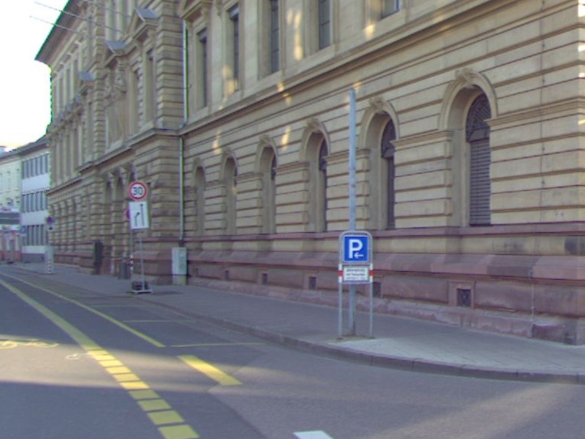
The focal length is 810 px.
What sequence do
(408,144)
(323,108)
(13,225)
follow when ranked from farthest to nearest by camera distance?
(13,225) > (323,108) > (408,144)

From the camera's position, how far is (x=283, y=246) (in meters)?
22.8

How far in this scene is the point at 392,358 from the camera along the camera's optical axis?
36.9ft

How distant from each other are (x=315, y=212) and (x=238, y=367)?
11159mm

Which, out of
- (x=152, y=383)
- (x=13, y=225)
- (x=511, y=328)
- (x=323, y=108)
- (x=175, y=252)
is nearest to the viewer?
(x=152, y=383)

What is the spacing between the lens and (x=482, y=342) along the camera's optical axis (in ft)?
38.9

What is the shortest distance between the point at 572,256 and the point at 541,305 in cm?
99

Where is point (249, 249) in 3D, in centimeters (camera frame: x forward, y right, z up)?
(2542, -124, -89)

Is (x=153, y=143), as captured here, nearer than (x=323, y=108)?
No

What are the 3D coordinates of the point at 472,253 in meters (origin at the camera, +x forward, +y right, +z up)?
(15.02, 3.43, -0.61)

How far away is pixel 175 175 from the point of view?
32250 mm

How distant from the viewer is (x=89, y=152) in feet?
156

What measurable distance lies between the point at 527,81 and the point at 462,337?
4.31 metres

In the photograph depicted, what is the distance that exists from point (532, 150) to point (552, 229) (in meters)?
1.40

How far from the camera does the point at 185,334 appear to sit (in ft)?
50.5

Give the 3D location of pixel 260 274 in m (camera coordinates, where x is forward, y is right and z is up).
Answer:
(24.43, -0.88, -1.59)

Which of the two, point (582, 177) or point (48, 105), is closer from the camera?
point (582, 177)

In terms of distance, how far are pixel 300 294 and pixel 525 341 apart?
1005 cm

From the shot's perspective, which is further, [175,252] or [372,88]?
[175,252]

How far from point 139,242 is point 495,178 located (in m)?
23.2

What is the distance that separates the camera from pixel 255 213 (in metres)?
25.1

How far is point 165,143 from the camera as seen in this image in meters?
32.1

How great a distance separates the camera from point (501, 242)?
1362cm
